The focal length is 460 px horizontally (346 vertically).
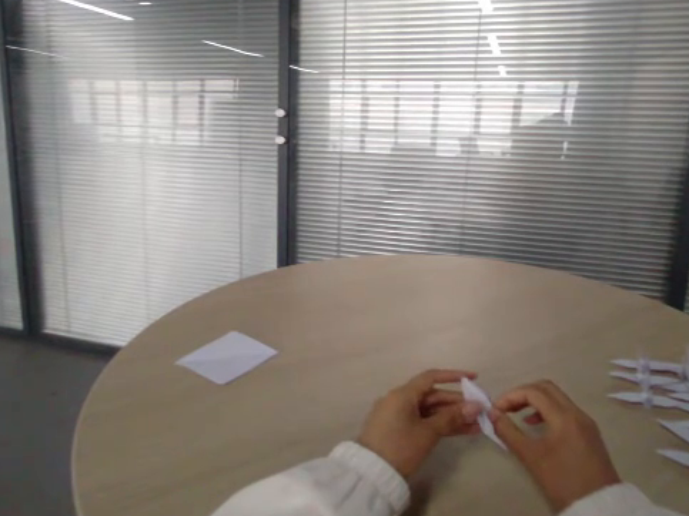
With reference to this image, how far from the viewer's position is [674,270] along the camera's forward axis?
1131 mm

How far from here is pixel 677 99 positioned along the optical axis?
936 mm

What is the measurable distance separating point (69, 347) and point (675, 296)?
2.390m

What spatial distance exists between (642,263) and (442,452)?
1049 mm

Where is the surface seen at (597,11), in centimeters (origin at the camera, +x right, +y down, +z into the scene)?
(66.8, -85.4, 98.3)

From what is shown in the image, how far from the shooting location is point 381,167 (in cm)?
127.7

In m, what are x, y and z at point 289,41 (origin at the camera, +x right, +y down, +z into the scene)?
(-0.166, -0.812, 1.176)

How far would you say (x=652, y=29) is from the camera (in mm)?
906

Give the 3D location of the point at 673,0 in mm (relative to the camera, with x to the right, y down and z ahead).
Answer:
(800, -817, 875)

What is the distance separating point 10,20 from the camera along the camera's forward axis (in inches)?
61.85

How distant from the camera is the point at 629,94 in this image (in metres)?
1.036

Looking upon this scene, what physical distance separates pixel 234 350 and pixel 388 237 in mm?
826

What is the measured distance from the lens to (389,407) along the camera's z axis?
41.6 centimetres

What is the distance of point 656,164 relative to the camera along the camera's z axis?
1.037 m

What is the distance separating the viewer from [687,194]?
3.356 ft
